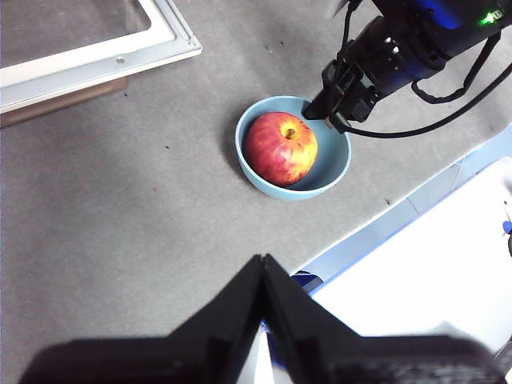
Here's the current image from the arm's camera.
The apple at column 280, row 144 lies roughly 9.3 inches from the fingertips.
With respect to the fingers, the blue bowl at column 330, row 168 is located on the right.
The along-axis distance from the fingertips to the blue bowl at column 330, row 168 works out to 10.4 inches.
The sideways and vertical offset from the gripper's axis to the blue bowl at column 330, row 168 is 2.9 inches right and 1.7 inches down.
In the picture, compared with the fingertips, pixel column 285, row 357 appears lower.
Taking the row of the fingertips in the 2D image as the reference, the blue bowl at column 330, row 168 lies above it.
